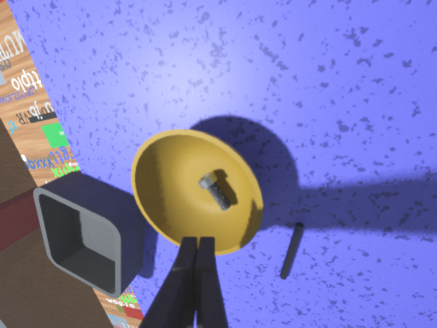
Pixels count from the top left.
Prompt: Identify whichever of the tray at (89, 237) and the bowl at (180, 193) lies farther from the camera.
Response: That would be the tray.

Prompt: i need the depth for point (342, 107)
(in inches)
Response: Somewhere near 4.4in.

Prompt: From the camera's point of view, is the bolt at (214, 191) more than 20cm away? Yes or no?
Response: no

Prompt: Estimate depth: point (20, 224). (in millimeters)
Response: Roughly 1183mm.

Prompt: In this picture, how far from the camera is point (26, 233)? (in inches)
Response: 47.6in, roughly.

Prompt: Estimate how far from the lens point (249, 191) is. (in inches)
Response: It's about 5.3in away.

